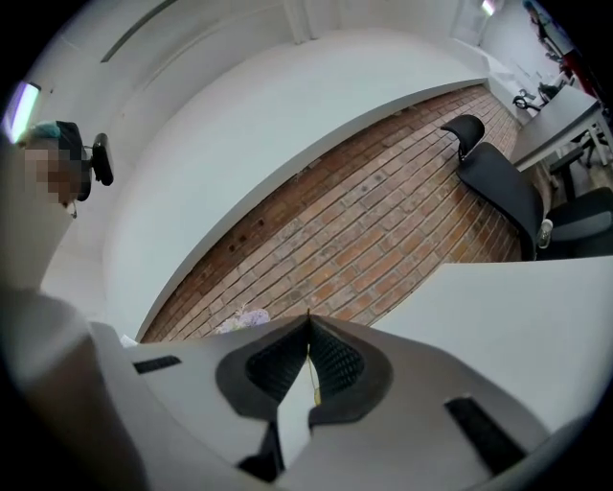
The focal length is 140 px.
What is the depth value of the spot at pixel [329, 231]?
23.2in.
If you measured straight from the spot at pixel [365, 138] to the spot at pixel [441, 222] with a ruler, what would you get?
Roughly 21.2in in a straight line.
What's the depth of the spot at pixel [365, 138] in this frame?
The depth is 23.8in.
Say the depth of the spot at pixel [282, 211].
25.2in.
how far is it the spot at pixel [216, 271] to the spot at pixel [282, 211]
The distance is about 18.2in.
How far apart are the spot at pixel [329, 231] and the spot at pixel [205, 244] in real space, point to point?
Close to 22.2in.
